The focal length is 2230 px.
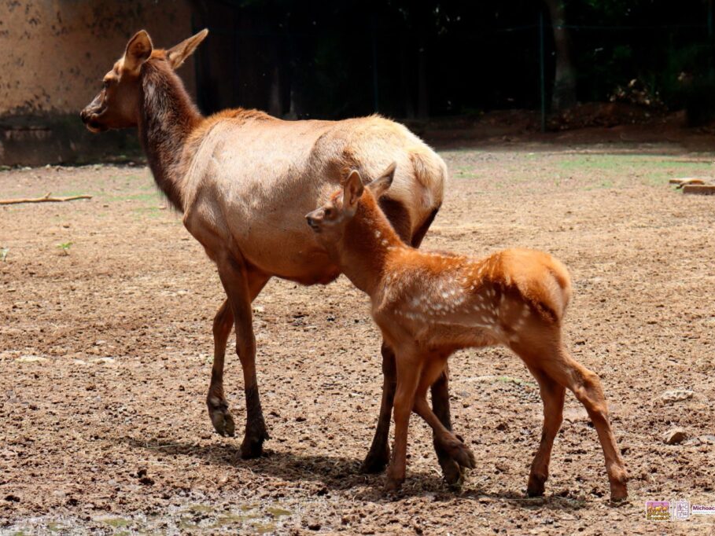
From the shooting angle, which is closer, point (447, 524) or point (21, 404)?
point (447, 524)

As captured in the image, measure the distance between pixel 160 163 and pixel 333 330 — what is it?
2650 mm

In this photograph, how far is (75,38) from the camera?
40.0 metres

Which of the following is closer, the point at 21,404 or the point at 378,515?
the point at 378,515

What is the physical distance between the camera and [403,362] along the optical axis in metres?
9.35

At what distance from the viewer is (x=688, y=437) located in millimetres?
10333

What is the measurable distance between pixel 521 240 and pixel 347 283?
3393 millimetres

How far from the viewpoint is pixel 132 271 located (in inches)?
765

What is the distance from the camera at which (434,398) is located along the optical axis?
10.3 m

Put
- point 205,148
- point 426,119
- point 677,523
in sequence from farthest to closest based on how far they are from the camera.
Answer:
point 426,119
point 205,148
point 677,523

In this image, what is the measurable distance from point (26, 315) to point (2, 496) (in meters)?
7.18

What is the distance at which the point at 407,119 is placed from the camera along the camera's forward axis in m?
53.4

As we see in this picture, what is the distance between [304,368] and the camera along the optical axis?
13529 millimetres

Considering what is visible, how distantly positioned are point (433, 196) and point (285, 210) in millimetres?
820

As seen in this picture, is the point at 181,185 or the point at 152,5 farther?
the point at 152,5

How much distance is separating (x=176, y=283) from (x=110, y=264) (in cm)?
181

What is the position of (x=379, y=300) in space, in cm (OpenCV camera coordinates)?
(10, 14, 965)

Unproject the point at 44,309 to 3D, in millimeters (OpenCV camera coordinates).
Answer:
(-2387, 315, 16966)

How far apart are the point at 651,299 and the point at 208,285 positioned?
4.05 m

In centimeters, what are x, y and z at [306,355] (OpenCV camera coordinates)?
(-32, 55, 1406)

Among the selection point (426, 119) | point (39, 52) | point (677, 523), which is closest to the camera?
point (677, 523)

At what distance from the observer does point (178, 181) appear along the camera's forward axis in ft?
41.4

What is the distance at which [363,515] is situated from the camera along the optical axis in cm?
886
